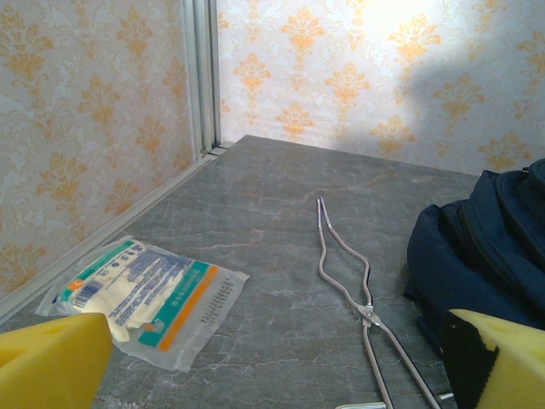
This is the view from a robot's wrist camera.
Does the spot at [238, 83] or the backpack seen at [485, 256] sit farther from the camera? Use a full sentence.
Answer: Between the spot at [238, 83] and the backpack seen at [485, 256], the one lying at greater depth is the spot at [238, 83].
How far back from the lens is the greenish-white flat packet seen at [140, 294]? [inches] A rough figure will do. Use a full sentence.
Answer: The distance between the lens and the greenish-white flat packet seen at [140, 294] is 10 in.
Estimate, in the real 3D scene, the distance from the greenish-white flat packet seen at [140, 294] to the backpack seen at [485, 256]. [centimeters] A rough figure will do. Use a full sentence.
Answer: The backpack seen at [485, 256] lies at a distance from the greenish-white flat packet seen at [140, 294] of about 24 cm.
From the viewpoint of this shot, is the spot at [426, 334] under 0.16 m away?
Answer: no
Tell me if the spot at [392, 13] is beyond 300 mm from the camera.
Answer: yes
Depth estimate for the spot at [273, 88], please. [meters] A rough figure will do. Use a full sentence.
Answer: The camera is separated from the spot at [273, 88] by 0.50 m.
